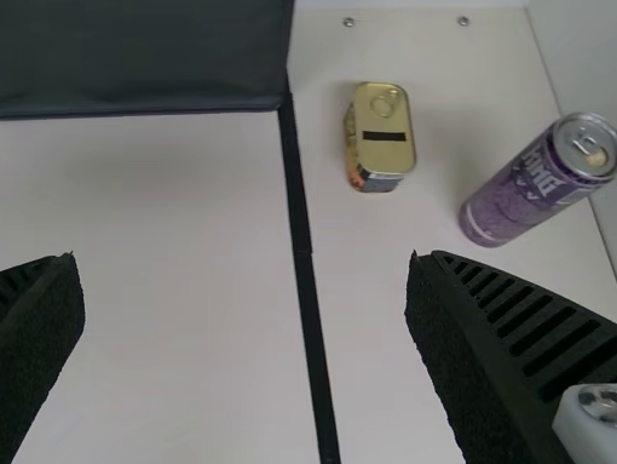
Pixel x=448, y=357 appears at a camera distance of 3.7 inches.
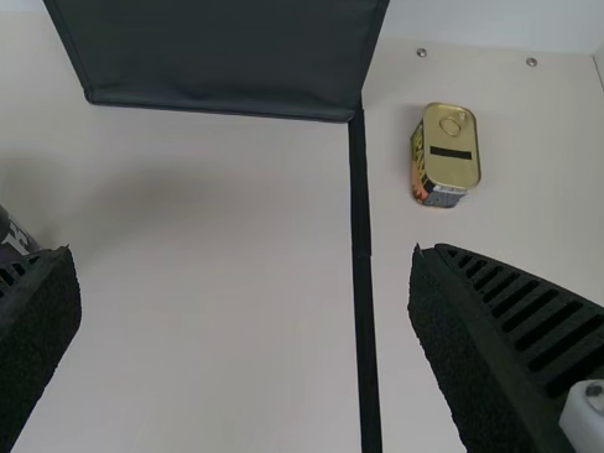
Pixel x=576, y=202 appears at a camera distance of 21.0 inches.
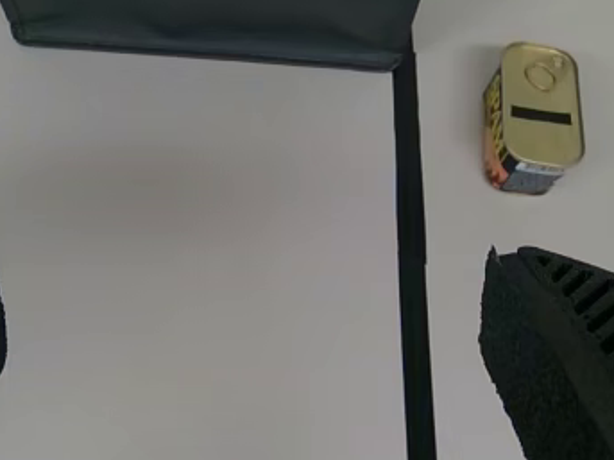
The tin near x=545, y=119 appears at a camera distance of 18.9 inches.
